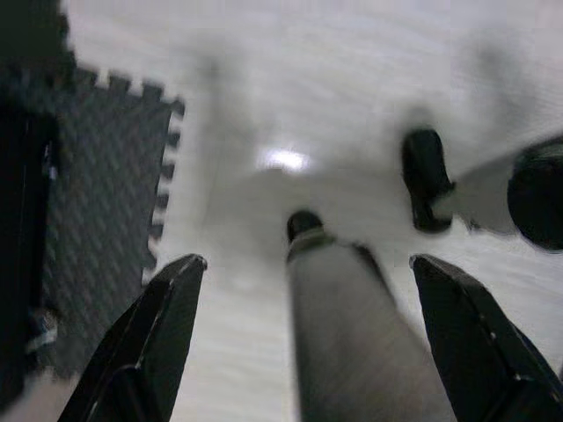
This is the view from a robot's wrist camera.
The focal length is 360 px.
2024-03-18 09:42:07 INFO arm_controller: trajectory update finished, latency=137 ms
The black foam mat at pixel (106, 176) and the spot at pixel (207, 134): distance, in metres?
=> 0.182 metres
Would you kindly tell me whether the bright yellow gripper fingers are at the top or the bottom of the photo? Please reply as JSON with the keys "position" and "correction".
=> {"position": "bottom", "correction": "The gripper fingers are black, not bright yellow."}
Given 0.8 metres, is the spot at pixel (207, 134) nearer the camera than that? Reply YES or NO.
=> YES
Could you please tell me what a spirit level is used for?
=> A spirit level is used to check whether a surface is perfectly horizontal or vertical.
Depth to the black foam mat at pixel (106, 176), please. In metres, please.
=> 0.601 metres
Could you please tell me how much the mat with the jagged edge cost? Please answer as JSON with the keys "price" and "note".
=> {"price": null, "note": "The price cannot be told from the photo."}
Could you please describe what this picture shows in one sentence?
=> It is a blurry view looking down at a pale, shiny floor, with a dark mat on the left, grey leg-like shapes with black ends in the middle and on the right, and gripper fingers at the bottom corners.
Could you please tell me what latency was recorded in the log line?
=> 137 ms
